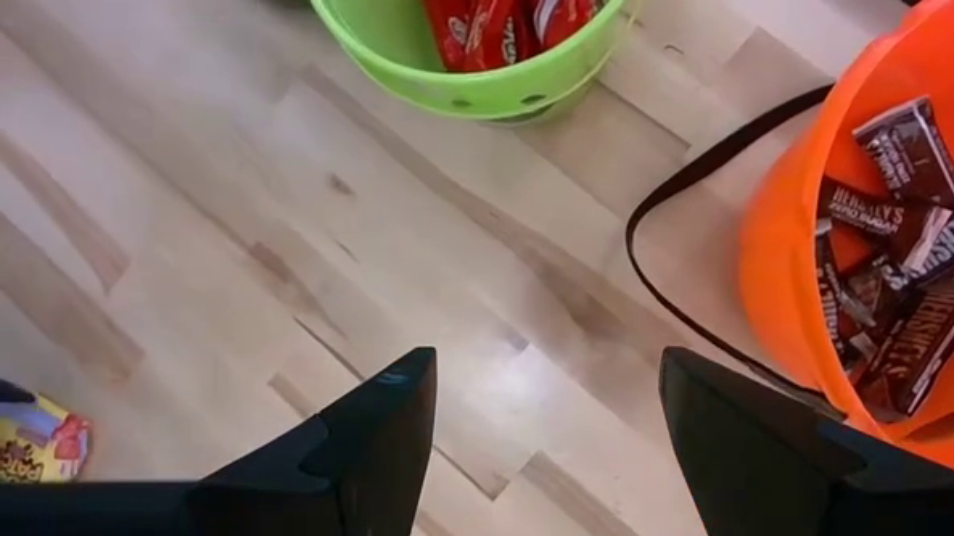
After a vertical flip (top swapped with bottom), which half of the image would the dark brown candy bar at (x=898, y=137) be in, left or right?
right
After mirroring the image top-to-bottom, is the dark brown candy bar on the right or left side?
right
